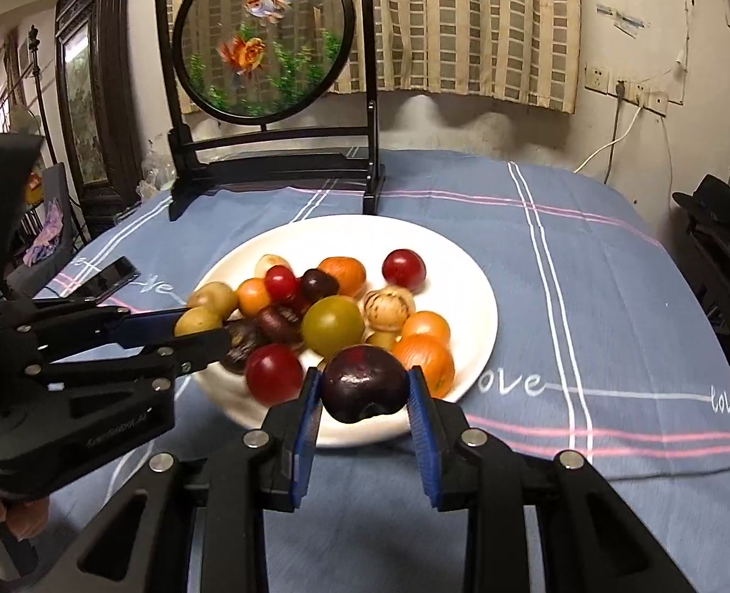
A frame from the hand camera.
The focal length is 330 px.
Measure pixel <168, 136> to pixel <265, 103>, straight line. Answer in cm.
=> Approximately 19cm.
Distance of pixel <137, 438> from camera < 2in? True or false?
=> False
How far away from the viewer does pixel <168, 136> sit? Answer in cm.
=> Pixel <168, 136> sits about 44cm away.
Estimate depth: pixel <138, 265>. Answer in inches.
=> About 15in.
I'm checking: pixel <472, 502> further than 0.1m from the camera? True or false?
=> False
